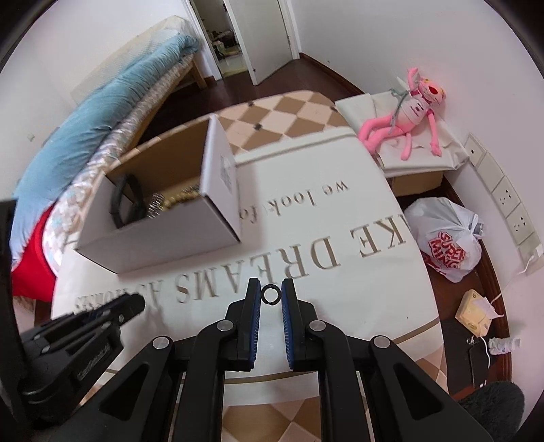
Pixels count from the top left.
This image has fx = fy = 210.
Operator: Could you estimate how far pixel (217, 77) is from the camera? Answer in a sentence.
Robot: The z-distance from the camera to pixel (217, 77) is 1752 mm.
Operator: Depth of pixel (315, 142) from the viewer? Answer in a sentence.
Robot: The camera is separated from pixel (315, 142) by 240 mm.
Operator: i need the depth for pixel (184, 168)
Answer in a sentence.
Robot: Pixel (184, 168) lies at roughly 243 mm from the camera.
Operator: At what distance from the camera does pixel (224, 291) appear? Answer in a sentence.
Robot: Judging by eye, pixel (224, 291) is 174 mm from the camera.
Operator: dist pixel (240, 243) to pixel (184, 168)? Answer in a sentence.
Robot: The distance from pixel (240, 243) to pixel (184, 168) is 132 mm.
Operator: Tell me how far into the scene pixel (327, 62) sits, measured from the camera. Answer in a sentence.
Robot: In camera coordinates, pixel (327, 62) has a depth of 1181 mm.
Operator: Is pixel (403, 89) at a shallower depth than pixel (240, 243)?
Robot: no
